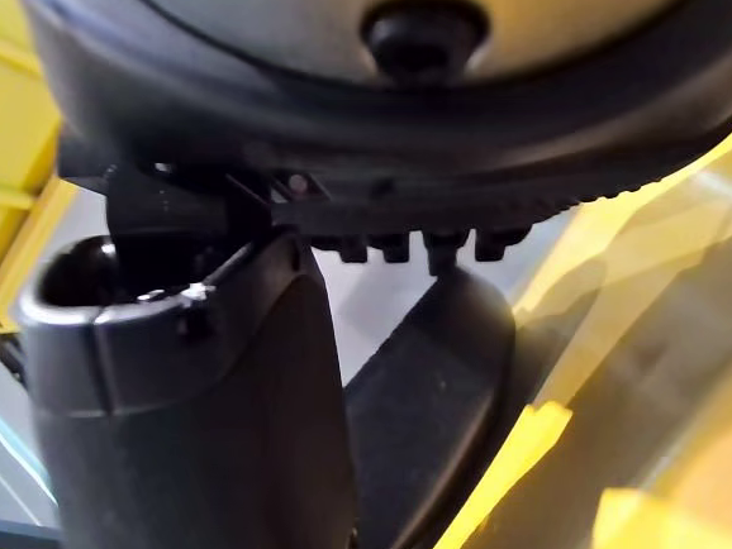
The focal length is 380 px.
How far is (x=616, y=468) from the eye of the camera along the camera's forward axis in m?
0.090

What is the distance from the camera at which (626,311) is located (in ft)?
0.367

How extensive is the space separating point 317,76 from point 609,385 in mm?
106

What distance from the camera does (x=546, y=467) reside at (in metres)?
0.103

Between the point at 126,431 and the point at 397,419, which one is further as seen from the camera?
the point at 397,419

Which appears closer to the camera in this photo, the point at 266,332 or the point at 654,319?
the point at 266,332

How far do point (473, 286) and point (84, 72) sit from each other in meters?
0.107

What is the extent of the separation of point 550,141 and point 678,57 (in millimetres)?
17

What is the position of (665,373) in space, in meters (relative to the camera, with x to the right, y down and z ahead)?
(0.076, 0.025, 0.094)

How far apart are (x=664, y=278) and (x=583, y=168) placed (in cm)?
7.3

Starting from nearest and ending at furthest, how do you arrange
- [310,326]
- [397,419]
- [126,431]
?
[126,431], [310,326], [397,419]

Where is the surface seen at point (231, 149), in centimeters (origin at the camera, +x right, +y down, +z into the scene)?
(-2.0, -1.8, 5.7)

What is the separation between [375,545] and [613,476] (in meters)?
0.059

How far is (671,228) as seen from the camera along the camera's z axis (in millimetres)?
117

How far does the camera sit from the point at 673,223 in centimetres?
11.7

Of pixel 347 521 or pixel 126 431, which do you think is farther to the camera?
pixel 347 521

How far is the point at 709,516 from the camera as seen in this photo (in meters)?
0.076

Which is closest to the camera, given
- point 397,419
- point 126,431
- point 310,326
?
point 126,431

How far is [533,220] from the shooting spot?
80 mm

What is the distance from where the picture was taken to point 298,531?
59mm

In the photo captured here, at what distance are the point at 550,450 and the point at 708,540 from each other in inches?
1.46

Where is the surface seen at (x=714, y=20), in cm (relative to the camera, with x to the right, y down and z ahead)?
(4.3, -3.1, 4.4)

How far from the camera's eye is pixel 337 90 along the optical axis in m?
0.051
